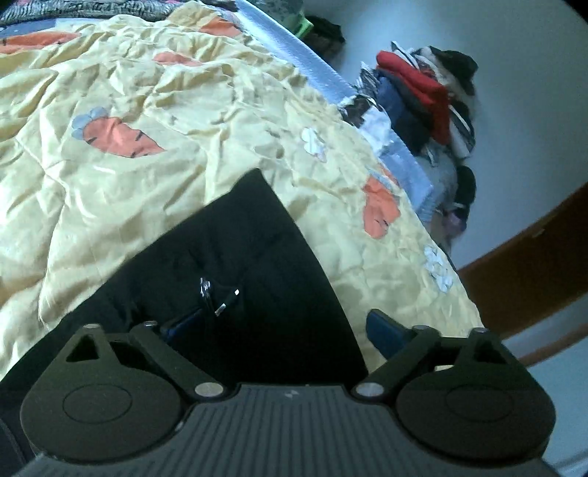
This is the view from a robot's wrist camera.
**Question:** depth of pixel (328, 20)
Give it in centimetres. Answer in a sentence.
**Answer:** Pixel (328, 20) lies at roughly 194.4 cm from the camera.

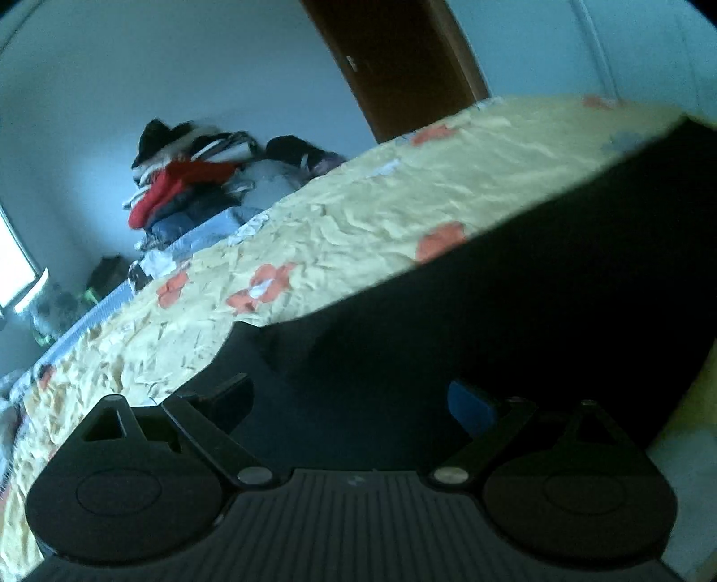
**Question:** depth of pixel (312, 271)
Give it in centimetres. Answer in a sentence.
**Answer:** Pixel (312, 271) lies at roughly 32.3 cm from the camera.

